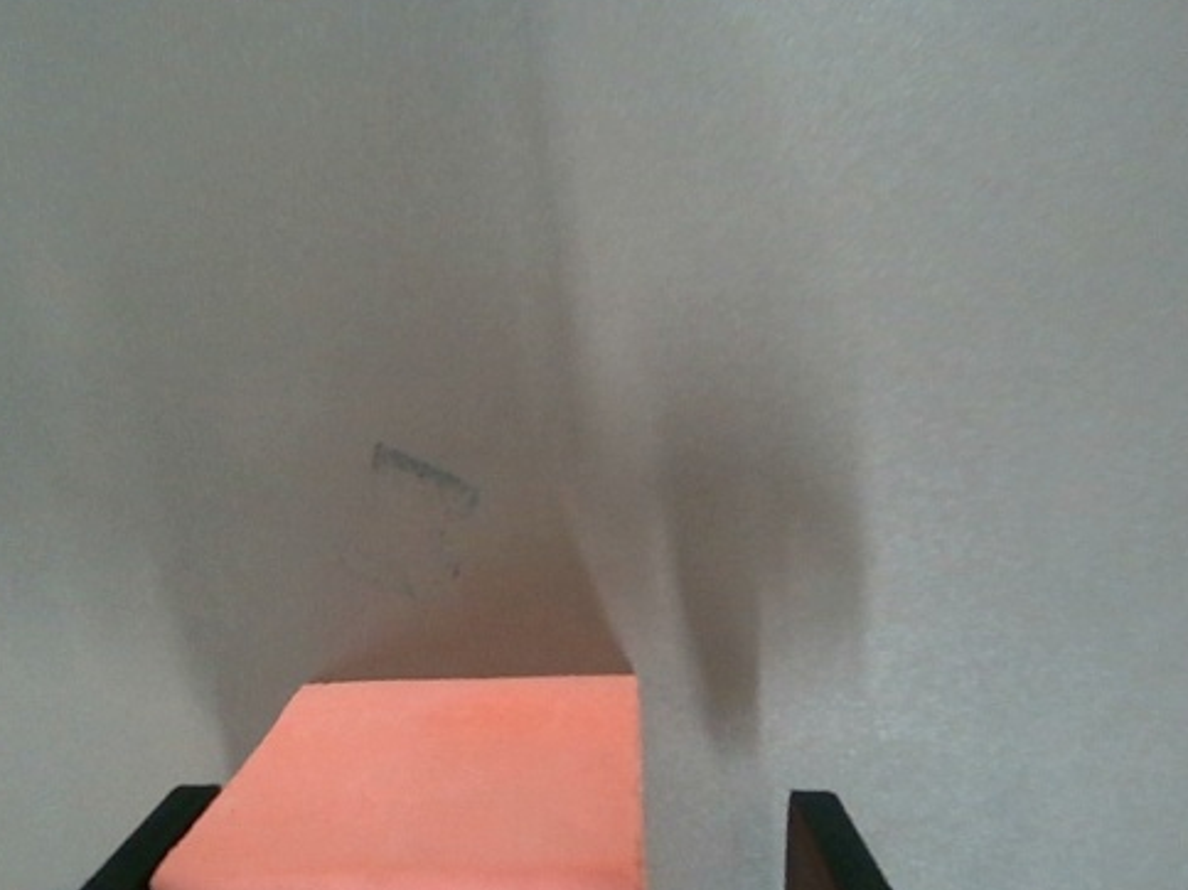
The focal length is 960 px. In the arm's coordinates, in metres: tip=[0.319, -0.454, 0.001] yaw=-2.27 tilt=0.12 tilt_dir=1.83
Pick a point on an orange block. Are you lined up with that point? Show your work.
Orange block: pixel (407, 886)
Spot straight below the gripper: (506, 845)
Offset right in the picture ≈ -0.005 m
Offset up in the picture ≈ 0.023 m, after correcting for the viewing angle (in raw pixels, the point is below the landing spot)
Picture right, in the arm's axes = (cos(yaw), sin(yaw)) = (cos(-2.27), sin(-2.27)) = (-0.644, -0.765)
Picture up, in the arm's axes = (-sin(yaw), cos(yaw)) = (0.765, -0.644)
Move = offset right × picture right + offset up × picture up = -0.005 × (-0.644, -0.765) + 0.023 × (0.765, -0.644) = (0.021, -0.011) m
Goal = tip + move = (0.319, -0.454) + (0.021, -0.011) = (0.340, -0.465) m
Length of the move = √(0.021² + (-0.011)²) = 0.024 m
Lined up (within 0.02 m)? 0.024 ≥ 0.02, so no
